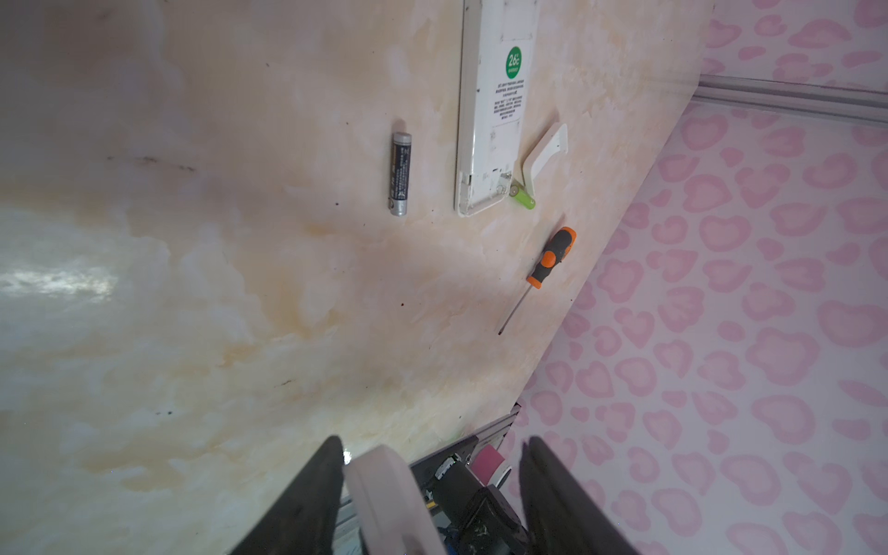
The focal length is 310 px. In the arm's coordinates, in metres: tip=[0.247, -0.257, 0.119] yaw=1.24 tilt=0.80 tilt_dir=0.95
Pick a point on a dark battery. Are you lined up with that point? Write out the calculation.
Dark battery: at (402, 139)
Spot straight below the gripper: (272, 281)
Gap right in the picture: about 0.080 m
Gap up in the picture: about 0.050 m
Picture right, in the arm's axes = (cos(yaw), sin(yaw)) = (cos(1.24), sin(1.24)) = (0.325, 0.946)
Picture up, in the arm's axes = (-sin(yaw), cos(yaw)) = (-0.946, 0.325)
Move = gap right * picture right + gap up * picture up = 0.080 * (0.325, 0.946) + 0.050 * (-0.946, 0.325) = (-0.021, 0.092) m
Target = tip + move = (0.247, -0.257) + (-0.021, 0.092) = (0.226, -0.165) m
Distance to move = sqrt((-0.021)^2 + 0.092^2) = 0.094 m
Lined up (within 0.02 m)? 0.094 >= 0.02, so no
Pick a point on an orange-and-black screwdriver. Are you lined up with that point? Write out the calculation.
Orange-and-black screwdriver: at (559, 245)
Spot straight below the gripper: (272, 281)
Gap right in the picture: about 0.304 m
Gap up in the picture: about -0.106 m (measured parallel to the ground, though from here the point appears above the landing spot)
Picture right, in the arm's axes = (cos(yaw), sin(yaw)) = (cos(1.24), sin(1.24)) = (0.325, 0.946)
Picture up, in the arm's axes = (-sin(yaw), cos(yaw)) = (-0.946, 0.325)
Move = gap right * picture right + gap up * picture up = 0.304 * (0.325, 0.946) + (-0.106) * (-0.946, 0.325) = (0.199, 0.253) m
Target = tip + move = (0.247, -0.257) + (0.199, 0.253) = (0.446, -0.004) m
Distance to move = sqrt(0.199^2 + 0.253^2) = 0.322 m
Lined up (within 0.02 m)? 0.322 >= 0.02, so no
